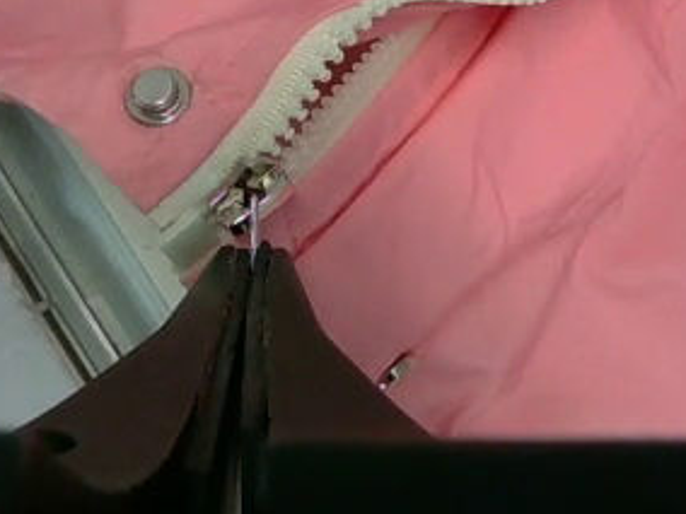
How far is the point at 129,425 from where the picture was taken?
80mm

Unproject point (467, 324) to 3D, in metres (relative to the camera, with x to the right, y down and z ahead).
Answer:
(0.035, 0.019, 0.273)

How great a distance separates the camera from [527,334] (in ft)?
0.916

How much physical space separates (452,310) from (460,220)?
0.028 meters

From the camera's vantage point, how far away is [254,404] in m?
0.088

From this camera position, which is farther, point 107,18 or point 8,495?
point 107,18

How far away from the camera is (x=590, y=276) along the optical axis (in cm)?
27.4

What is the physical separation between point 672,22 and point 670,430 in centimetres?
11.3

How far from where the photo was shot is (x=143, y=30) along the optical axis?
228 mm

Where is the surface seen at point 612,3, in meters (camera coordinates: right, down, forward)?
(0.073, -0.068, 0.253)

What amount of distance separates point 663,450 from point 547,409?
25.2 cm

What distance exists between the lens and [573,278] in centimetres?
27.6

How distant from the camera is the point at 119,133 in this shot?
0.150 meters

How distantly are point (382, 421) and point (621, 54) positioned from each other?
20.1 centimetres

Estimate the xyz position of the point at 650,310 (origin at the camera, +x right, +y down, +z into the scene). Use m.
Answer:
(0.085, 0.014, 0.270)

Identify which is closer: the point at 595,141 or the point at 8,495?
the point at 8,495

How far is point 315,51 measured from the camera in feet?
0.476

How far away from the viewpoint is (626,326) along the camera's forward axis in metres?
0.272

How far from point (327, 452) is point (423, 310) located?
0.734ft

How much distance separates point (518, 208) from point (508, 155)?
1.4cm
